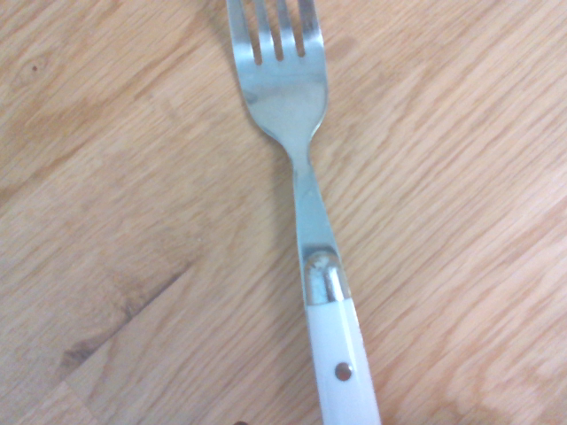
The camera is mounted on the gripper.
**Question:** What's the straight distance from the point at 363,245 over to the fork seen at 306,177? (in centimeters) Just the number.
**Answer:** 2.7

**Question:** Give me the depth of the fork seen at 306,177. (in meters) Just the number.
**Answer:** 0.156

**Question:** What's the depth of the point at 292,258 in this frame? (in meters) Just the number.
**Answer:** 0.159

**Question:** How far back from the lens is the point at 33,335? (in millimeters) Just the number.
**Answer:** 159

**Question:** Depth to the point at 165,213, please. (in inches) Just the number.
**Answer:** 6.3

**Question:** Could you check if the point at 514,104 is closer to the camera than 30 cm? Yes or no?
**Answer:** Yes

